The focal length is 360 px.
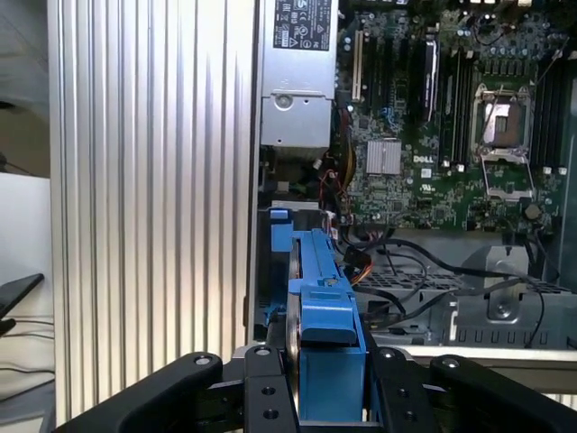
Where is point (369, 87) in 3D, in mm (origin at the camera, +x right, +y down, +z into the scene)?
(107, -177, 469)

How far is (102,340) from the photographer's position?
526 mm

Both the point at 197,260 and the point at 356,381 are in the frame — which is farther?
the point at 197,260

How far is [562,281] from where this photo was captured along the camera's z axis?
1.575ft

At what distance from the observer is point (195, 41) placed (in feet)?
1.63

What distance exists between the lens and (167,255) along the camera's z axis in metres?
0.52

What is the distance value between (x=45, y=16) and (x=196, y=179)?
1.513 ft

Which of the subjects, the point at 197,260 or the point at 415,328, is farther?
the point at 197,260

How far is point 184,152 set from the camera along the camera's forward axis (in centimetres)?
51.0

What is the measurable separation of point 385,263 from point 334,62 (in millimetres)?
285

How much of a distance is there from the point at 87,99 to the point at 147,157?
11.9 centimetres

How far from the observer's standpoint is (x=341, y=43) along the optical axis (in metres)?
0.46

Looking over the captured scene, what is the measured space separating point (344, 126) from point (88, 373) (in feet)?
1.68

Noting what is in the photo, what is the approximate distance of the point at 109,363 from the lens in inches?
20.80

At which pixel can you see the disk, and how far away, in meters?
(327, 335), 0.117 meters

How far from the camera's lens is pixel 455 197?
19.08 inches

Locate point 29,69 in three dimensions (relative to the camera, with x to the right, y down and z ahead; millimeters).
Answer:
(-494, -289, 674)

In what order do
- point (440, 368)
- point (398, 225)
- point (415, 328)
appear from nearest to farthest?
point (440, 368) < point (415, 328) < point (398, 225)
